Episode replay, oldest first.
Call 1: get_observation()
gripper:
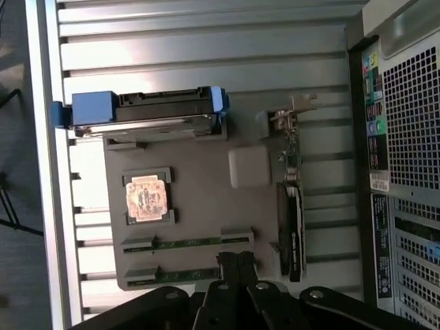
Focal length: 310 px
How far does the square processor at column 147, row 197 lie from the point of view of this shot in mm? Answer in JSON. {"answer_mm": 340}
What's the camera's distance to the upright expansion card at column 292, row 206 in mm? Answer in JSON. {"answer_mm": 283}
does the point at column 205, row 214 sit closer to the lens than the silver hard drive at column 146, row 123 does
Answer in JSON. {"answer": false}
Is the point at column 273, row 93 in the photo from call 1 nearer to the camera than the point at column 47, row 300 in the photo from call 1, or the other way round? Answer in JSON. {"answer": "point at column 273, row 93 in the photo from call 1"}
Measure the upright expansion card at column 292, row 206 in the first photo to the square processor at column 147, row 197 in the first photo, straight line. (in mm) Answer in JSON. {"answer_mm": 156}
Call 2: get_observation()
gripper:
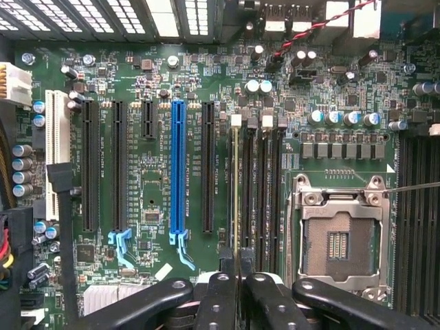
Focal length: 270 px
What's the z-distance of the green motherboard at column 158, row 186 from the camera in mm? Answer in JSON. {"answer_mm": 194}
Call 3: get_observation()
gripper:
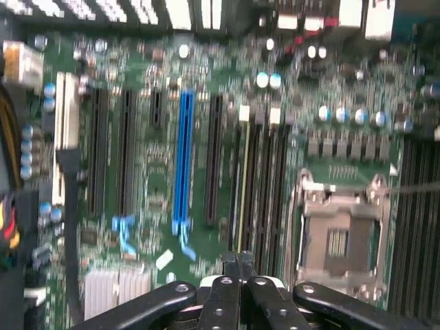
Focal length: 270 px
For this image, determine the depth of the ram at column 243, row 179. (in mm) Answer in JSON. {"answer_mm": 196}
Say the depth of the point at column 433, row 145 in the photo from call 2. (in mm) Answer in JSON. {"answer_mm": 195}
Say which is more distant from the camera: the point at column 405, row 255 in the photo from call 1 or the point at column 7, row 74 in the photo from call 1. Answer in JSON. {"answer": "point at column 7, row 74 in the photo from call 1"}
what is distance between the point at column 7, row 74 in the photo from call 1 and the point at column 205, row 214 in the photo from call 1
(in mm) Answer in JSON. {"answer_mm": 1234}
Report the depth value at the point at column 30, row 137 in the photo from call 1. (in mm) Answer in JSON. {"answer_mm": 1189}
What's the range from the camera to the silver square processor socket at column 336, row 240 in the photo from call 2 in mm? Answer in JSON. {"answer_mm": 196}
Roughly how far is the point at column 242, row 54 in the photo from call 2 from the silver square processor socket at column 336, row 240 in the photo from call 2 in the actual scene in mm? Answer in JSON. {"answer_mm": 151}
